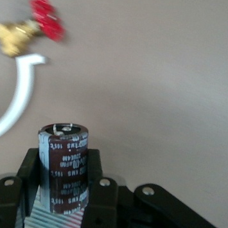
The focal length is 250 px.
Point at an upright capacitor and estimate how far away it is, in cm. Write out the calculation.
Position in the image: (63, 169)
Edge pixels: (63, 123), (64, 214)
Apparent size = √((64 - 63)² + (214 - 123)²) = 91 px
Physical size ≈ 5.3 cm
Distance from the camera = focal length · physical size / apparent size = 250 · 5.3 / 91 = 14.6 cm
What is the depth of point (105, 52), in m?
0.31
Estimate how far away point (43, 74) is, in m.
0.31
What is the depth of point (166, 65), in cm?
31.4
